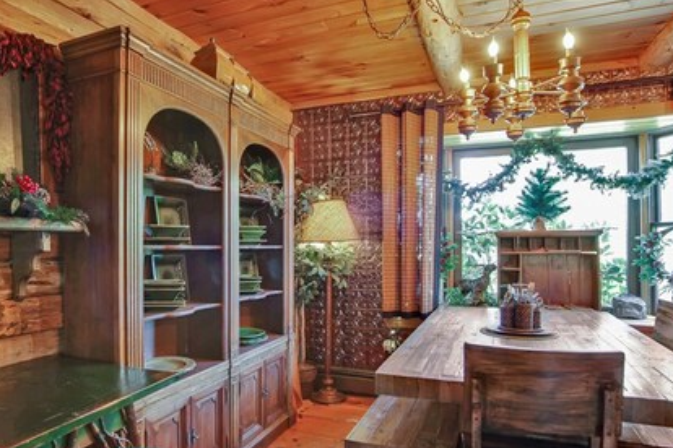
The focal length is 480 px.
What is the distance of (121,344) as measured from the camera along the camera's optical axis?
6.01 ft

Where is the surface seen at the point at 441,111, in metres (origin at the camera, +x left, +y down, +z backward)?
(-0.84, -0.93, -4.08)

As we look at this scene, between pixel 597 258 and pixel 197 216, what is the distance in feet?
9.77

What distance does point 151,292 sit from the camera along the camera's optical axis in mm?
2218

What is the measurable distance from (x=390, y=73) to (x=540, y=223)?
5.38 ft

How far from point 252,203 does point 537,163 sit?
233cm

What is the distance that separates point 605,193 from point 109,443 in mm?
4087

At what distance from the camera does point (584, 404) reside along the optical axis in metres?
1.58

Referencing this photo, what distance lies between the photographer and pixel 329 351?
157 inches

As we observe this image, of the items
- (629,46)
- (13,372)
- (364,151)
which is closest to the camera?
(13,372)

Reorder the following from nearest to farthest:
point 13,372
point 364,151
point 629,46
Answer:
point 13,372
point 629,46
point 364,151

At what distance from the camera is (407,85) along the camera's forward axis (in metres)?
4.11

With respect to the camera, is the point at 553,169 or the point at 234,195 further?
the point at 553,169

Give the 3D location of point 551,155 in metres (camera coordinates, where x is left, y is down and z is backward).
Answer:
(-1.61, -0.53, -3.89)

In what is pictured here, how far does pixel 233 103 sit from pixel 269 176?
30.1 inches

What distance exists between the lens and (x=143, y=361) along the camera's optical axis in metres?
1.97

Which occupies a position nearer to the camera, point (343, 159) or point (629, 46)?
point (629, 46)

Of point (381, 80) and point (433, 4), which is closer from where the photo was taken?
point (433, 4)

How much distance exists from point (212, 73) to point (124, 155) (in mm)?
902

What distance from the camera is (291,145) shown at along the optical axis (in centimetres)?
347

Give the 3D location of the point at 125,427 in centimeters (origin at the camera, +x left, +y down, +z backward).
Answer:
(77, 74, -165)

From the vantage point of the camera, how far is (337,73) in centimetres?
377

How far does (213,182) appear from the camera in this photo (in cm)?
257
